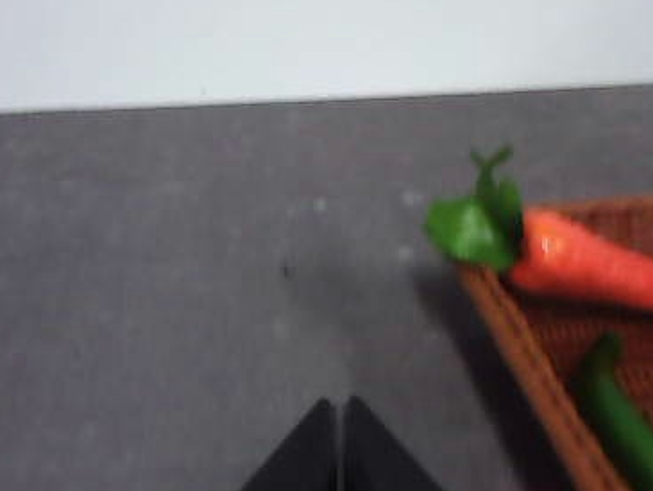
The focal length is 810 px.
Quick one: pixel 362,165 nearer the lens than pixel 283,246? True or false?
False.
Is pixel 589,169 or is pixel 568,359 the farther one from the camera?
Pixel 589,169 lies farther out.
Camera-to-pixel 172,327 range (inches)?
Around 17.9 inches.
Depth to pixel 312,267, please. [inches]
That's 19.8 inches.
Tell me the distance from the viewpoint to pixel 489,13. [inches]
Pixel 489,13 sits about 28.1 inches away.
